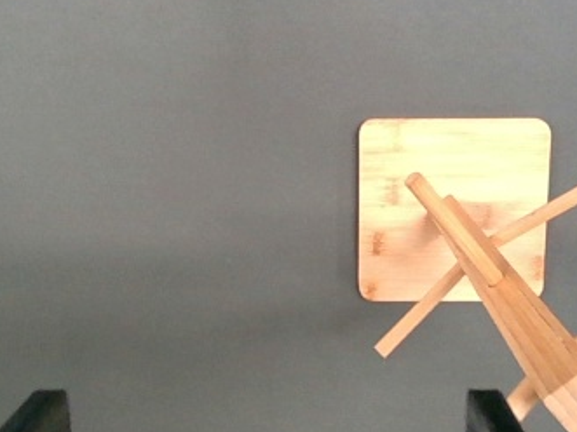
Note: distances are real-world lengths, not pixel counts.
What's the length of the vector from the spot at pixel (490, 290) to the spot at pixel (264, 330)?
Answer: 29.8 cm
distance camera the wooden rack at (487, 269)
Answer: 36.1 cm
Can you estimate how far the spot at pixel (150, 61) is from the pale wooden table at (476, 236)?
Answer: No pale wooden table in view, so I can't say.
